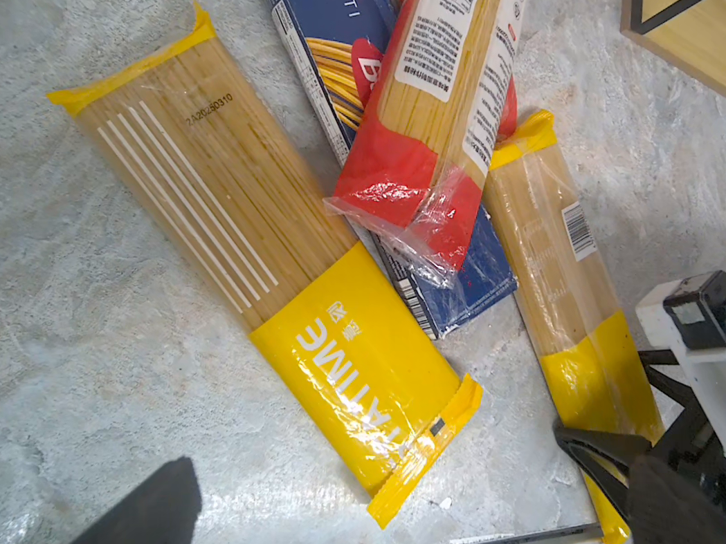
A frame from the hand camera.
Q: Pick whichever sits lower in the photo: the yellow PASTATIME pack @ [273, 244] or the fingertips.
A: the fingertips
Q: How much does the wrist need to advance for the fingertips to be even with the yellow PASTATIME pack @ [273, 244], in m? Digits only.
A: 0.146
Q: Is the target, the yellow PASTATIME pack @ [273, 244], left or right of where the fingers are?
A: left
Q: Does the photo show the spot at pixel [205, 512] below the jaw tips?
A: yes
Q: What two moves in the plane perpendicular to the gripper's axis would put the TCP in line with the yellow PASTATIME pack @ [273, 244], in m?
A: 0.075 to the left, 0.037 down
